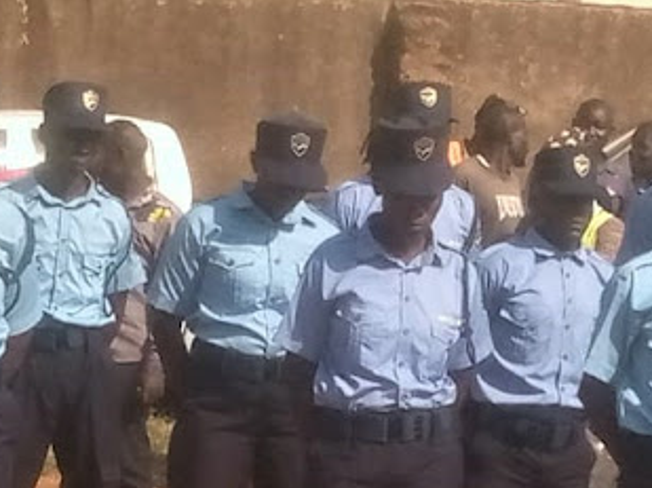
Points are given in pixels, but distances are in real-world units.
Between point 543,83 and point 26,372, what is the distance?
9726 millimetres

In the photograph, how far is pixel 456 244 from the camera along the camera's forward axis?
9634mm

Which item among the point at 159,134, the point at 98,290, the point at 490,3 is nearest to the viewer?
the point at 98,290

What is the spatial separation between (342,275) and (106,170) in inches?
103

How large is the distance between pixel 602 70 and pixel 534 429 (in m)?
10.2

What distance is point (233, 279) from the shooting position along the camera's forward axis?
8335 millimetres

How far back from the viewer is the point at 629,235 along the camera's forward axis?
9.08 meters

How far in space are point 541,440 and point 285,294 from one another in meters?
0.99

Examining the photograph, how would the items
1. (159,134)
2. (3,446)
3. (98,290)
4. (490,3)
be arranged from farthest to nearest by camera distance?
(490,3), (159,134), (98,290), (3,446)

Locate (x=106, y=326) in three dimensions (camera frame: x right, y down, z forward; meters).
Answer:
(-0.81, 0.30, 9.15)

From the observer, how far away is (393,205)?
24.8ft

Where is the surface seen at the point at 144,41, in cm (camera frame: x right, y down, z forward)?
(-128, -143, 1760)

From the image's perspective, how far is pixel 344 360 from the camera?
294 inches

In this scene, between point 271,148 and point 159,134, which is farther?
point 159,134

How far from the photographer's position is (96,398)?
902cm

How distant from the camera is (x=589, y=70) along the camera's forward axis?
59.8 ft

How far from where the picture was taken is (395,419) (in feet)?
24.5

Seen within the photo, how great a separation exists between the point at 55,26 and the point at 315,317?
10.2 meters

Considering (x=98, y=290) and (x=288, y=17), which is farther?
(x=288, y=17)

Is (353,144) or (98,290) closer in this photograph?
(98,290)

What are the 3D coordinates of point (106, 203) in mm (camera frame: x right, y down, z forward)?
(-823, -150, 9321)

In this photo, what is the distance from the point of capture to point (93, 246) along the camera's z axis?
9122mm

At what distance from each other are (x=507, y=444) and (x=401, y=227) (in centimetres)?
110
